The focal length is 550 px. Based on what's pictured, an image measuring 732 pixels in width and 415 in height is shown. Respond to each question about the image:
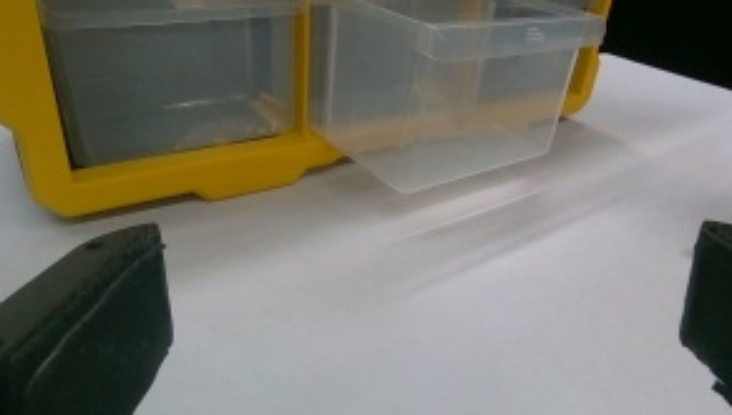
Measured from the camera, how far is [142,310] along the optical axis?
0.265 ft

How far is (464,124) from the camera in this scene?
0.263 metres

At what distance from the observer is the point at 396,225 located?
0.284 meters

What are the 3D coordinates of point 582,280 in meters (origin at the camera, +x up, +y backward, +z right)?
(-0.034, -0.256, 0.102)

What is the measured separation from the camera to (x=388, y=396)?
0.187 m

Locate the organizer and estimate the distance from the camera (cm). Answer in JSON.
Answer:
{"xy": [164, 177], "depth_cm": 26.8}

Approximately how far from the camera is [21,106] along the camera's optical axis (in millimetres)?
220

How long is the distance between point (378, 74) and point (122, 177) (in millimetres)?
129

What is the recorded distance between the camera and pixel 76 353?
0.066 m

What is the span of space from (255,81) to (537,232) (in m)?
0.169

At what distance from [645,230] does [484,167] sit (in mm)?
100

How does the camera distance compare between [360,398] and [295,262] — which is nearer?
[360,398]

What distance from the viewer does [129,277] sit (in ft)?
0.256

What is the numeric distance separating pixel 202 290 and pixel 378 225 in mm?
96

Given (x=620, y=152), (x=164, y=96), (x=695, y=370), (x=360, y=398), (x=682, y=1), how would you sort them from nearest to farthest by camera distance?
(x=360, y=398), (x=695, y=370), (x=164, y=96), (x=620, y=152), (x=682, y=1)

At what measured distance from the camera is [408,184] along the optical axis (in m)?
0.266

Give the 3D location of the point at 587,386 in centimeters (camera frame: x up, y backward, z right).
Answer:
(-6.6, -19.9, 8.1)

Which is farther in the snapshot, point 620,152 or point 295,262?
point 620,152
